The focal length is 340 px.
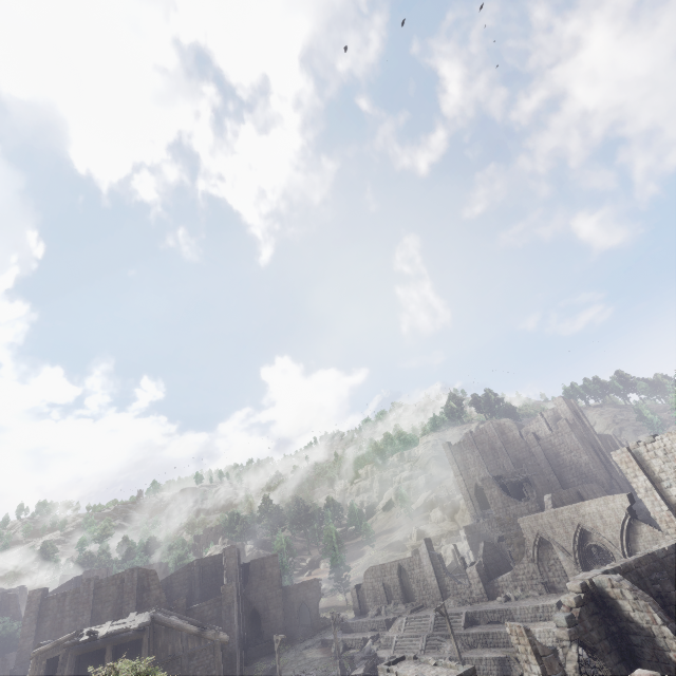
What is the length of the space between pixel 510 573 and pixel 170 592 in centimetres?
4213

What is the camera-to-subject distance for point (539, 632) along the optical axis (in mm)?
25109

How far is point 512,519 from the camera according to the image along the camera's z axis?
42250 millimetres

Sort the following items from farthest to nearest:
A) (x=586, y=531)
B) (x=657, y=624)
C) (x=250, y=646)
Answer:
(x=250, y=646) > (x=586, y=531) > (x=657, y=624)

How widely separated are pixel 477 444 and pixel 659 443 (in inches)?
1394

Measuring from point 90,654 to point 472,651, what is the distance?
2975 cm

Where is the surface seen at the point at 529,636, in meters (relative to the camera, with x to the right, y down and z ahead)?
(8.92, 13.89, 15.73)

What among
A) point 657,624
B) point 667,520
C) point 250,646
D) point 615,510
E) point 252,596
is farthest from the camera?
point 252,596

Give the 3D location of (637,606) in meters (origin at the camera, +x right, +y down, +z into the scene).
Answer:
(14.52, 13.04, 16.39)

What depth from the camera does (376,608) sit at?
41000 millimetres

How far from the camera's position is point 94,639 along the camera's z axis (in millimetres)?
24094

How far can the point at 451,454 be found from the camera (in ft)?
198

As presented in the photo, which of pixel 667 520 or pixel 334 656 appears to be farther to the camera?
pixel 334 656

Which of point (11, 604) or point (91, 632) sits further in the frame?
point (11, 604)

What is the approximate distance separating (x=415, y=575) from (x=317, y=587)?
19331 mm

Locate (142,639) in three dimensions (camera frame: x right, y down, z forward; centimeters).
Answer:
(-1450, 2232, 2502)

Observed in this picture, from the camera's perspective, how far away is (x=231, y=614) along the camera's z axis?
3681 centimetres

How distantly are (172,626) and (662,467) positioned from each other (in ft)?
127

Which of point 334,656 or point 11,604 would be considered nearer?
point 334,656

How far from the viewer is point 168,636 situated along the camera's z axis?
27031 millimetres

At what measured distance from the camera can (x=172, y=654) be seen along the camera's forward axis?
1043 inches

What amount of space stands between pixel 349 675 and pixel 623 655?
24.3 m

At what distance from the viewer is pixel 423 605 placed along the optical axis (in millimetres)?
38375
